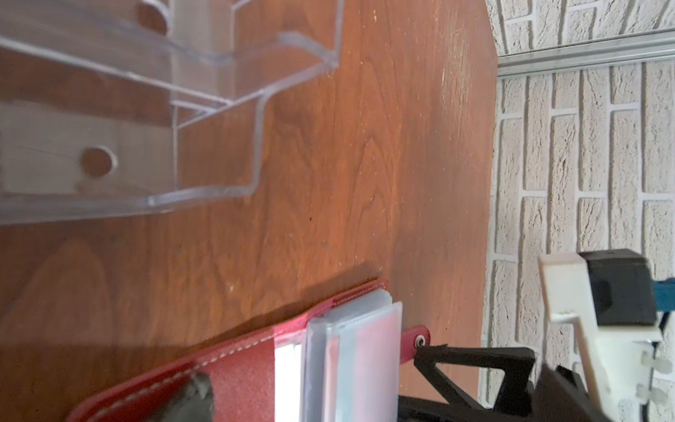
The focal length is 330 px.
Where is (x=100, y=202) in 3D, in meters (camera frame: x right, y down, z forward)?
(-0.053, -0.002, 0.082)

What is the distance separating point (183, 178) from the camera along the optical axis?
98 mm

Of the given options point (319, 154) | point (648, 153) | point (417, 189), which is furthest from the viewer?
point (648, 153)

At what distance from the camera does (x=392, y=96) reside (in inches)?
8.32

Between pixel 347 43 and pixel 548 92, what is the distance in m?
0.618

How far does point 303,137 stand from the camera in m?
0.139

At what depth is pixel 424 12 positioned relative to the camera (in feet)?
0.832

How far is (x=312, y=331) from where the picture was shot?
139 mm

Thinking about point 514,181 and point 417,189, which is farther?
point 514,181

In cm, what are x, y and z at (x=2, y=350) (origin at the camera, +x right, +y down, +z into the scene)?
(-6.4, 2.5, 7.1)

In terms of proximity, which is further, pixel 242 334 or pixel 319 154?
pixel 319 154

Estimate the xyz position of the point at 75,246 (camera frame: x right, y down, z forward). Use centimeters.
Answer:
(-5.7, 0.7, 7.9)

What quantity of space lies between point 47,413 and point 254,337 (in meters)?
0.054

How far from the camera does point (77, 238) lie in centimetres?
8.0

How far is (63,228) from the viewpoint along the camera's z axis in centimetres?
7.8

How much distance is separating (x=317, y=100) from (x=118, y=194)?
86mm

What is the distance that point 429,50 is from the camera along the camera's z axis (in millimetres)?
266

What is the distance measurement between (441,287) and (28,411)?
12.25 inches

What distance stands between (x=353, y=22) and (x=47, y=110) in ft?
0.448

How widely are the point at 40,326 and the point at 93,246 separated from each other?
0.67 inches

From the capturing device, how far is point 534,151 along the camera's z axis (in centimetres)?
60.2

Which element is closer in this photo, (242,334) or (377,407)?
(242,334)

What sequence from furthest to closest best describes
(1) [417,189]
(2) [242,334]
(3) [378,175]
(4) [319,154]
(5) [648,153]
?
(5) [648,153] → (1) [417,189] → (3) [378,175] → (4) [319,154] → (2) [242,334]
